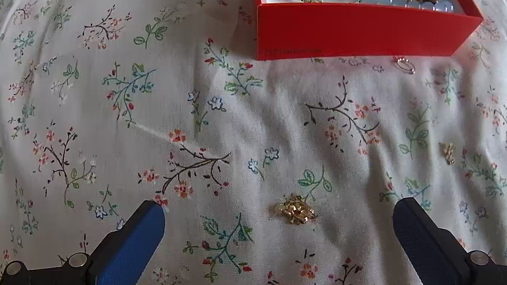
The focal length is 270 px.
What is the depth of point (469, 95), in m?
0.19
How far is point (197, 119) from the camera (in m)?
0.17
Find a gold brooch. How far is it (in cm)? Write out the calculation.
Position in the image: (297, 209)
Opposite edges: (286, 197), (302, 224)
Size in pixels = sqrt((302 - 286)^2 + (224 - 197)^2) = 31 px
Real size: about 1.9 cm
Distance = focal length * real size / size in pixels = 270 * 1.9 / 31 = 16.5 cm
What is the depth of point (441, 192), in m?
0.17
